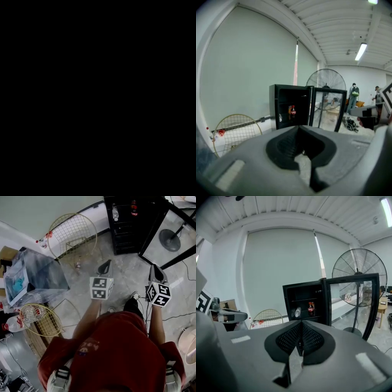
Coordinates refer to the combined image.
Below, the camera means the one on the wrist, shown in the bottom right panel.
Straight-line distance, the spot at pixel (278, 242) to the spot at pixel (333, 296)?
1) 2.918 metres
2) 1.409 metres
2)
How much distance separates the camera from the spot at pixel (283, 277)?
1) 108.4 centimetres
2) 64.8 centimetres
1)
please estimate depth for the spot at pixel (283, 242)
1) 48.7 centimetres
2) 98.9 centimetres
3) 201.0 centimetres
2)
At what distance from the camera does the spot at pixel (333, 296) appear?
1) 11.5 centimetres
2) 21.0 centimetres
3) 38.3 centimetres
3)
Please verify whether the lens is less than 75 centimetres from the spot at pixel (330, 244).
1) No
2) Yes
1)
